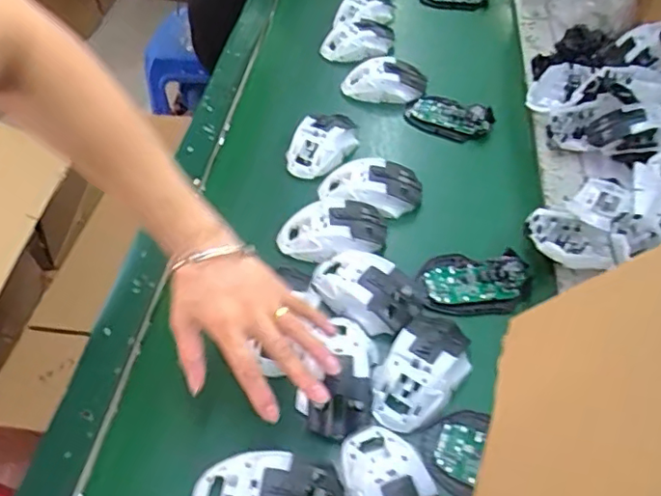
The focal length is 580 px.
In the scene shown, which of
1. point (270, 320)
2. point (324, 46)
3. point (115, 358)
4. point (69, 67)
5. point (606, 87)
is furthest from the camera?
point (324, 46)

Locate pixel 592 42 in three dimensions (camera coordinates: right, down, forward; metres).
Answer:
(0.365, -0.285, 0.804)

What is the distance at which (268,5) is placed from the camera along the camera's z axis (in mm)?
980

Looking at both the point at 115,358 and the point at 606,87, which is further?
the point at 606,87

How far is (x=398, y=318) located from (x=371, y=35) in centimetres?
48.1

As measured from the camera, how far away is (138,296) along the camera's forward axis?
0.600 meters

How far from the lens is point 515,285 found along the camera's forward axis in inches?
22.61

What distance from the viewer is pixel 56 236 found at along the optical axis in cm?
144.0

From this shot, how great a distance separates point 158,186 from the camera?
1.463ft

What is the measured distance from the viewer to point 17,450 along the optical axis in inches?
46.37

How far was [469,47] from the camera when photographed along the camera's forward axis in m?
0.883

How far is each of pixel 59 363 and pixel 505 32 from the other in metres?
0.877

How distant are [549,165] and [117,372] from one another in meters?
0.534

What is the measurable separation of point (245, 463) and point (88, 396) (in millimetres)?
175

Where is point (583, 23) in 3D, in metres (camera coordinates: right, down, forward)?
(0.370, -0.328, 0.846)

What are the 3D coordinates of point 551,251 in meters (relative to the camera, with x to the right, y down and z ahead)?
(0.218, 0.003, 0.571)

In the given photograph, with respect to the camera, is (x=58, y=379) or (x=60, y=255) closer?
(x=58, y=379)

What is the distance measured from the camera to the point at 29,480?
478mm

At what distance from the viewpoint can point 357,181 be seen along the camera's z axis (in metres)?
0.651

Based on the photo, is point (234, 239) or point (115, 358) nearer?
point (234, 239)

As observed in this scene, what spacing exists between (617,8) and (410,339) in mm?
592

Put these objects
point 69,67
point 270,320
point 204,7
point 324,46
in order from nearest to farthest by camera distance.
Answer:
point 69,67 → point 270,320 → point 324,46 → point 204,7

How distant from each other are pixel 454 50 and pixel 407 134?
215 mm
